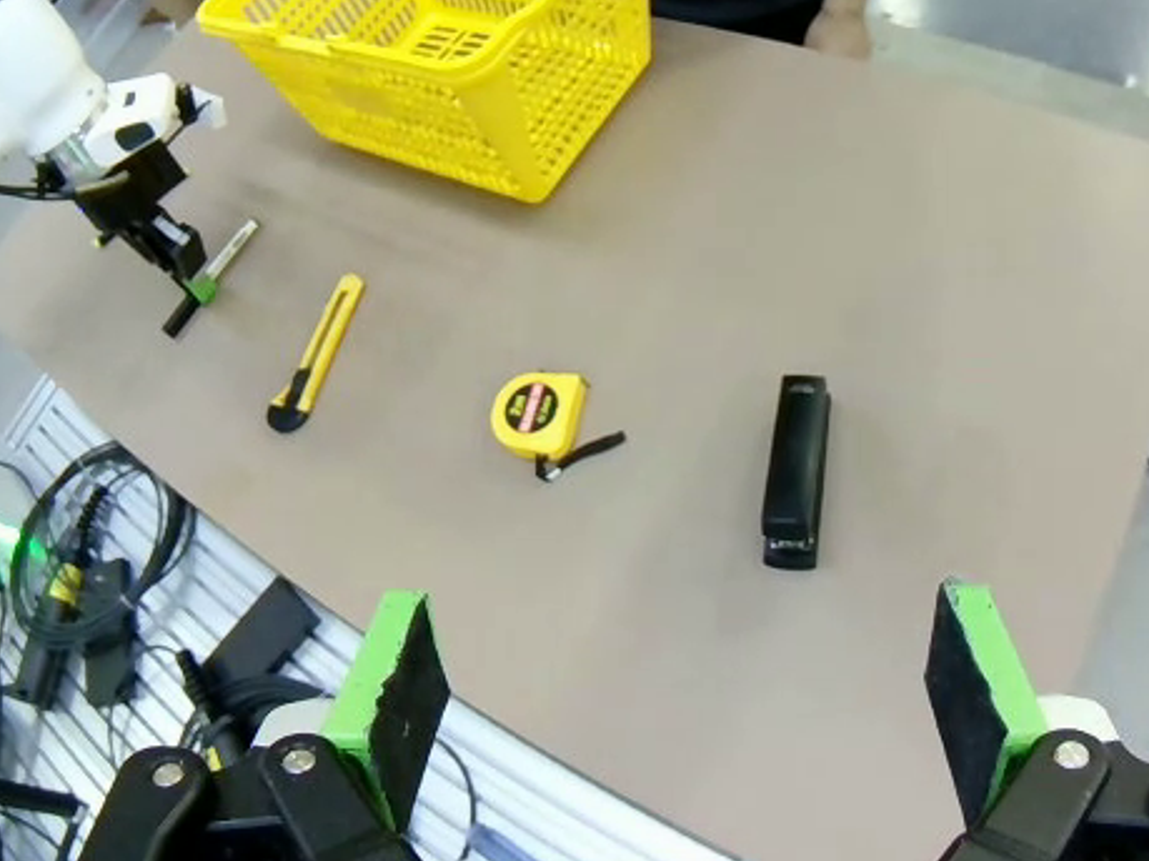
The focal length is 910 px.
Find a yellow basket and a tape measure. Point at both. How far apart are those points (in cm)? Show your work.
Yellow basket: pixel (444, 8), depth ≈ 89.1 cm
Tape measure: pixel (539, 406), depth ≈ 61.5 cm
Difference in the image plane ≈ 41.7 cm
Depth difference = 89.1 - 61.5 = 27.6 cm
Total distance = sqrt(difference in the image plane^2 + depth difference^2) = sqrt(41.7^2 + 27.6^2) = 50.0 cm
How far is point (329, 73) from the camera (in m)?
0.666
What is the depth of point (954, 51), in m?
2.029
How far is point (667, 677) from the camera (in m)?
0.521
